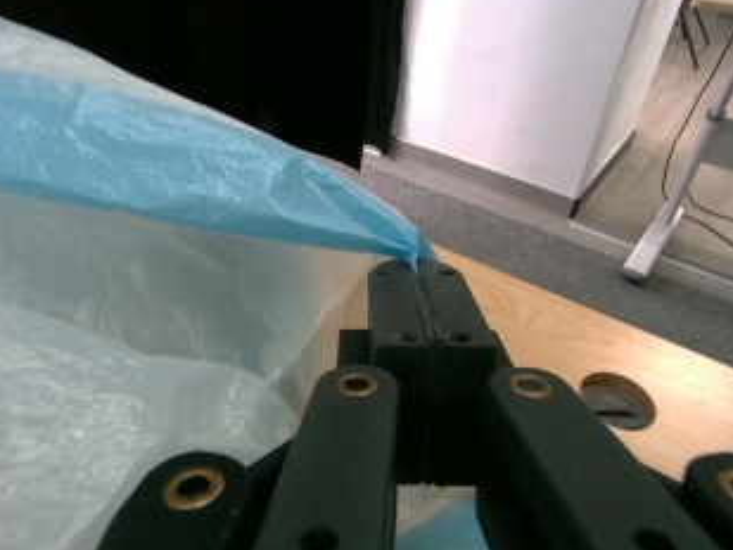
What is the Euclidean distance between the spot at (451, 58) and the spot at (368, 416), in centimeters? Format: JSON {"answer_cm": 177.9}
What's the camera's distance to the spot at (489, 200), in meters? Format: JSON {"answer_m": 1.800}
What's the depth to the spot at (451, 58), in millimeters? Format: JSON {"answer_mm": 1667}
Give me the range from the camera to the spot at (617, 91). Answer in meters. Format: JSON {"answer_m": 1.557}
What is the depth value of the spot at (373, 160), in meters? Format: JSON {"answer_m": 2.003}
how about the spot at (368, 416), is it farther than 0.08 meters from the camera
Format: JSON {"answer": false}
